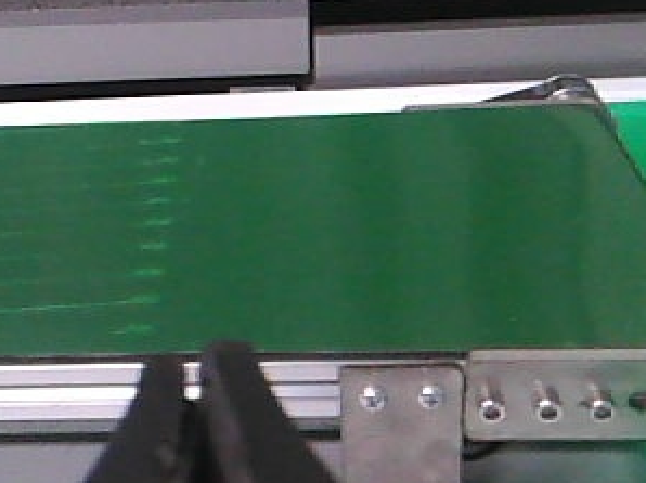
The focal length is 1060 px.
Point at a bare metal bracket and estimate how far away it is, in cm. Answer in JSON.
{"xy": [399, 408], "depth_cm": 29.8}
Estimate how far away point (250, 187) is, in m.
0.38
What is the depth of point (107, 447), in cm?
9.2
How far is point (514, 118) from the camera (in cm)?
41.4
